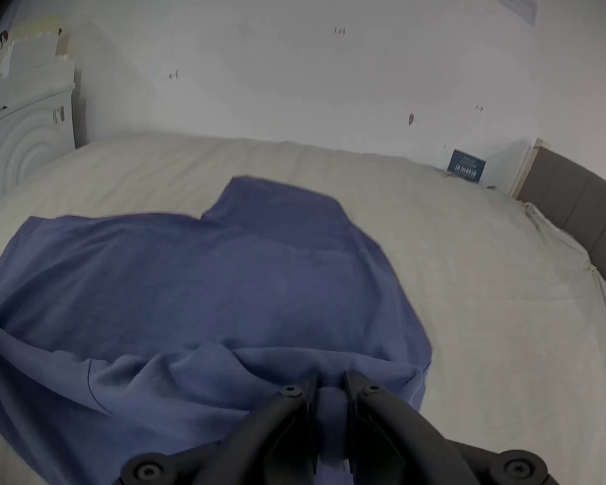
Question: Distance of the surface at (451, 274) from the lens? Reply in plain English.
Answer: The surface at (451, 274) has a depth from the camera of 27.6 cm.

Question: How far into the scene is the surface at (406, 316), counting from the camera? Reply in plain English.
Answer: The camera is separated from the surface at (406, 316) by 20.2 cm.

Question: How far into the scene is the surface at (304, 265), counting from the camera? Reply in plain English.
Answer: The range from the camera to the surface at (304, 265) is 23.8 cm.

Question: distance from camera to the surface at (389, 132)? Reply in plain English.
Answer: The distance from the camera to the surface at (389, 132) is 83.1 cm.

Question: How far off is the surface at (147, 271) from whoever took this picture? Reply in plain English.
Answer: From where the picture was taken, the surface at (147, 271) is about 21.6 cm away.

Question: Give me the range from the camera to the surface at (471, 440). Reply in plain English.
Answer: Seen from the camera, the surface at (471, 440) lies at a depth of 11.1 cm.

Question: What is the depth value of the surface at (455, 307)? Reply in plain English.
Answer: In camera coordinates, the surface at (455, 307) has a depth of 22.8 cm.

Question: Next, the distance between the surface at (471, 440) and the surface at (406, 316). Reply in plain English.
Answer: The surface at (406, 316) lies at a distance from the surface at (471, 440) of about 12.9 cm.

